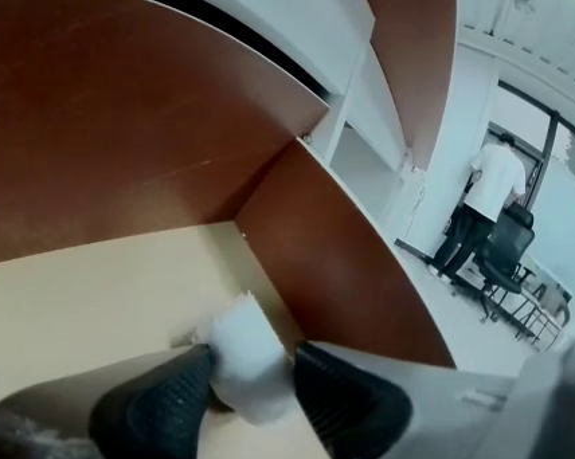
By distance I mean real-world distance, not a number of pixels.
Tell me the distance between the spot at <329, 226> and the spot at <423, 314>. Approximately 8.3 cm.
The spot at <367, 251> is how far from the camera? Approximately 13.1 cm.
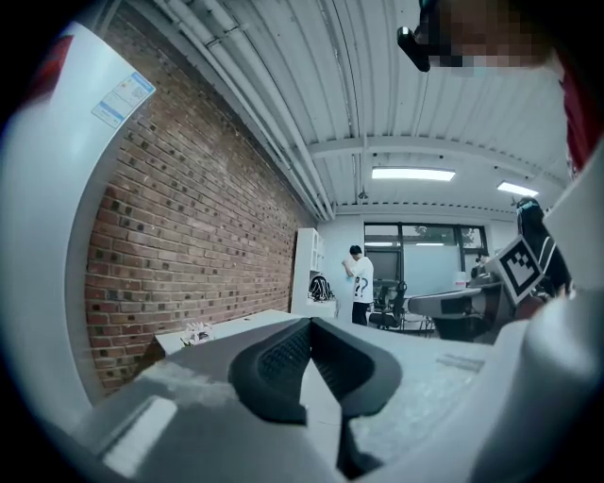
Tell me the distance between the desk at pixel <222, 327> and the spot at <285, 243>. Approximately 130.7 cm.
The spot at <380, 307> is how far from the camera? Approximately 285.6 cm.
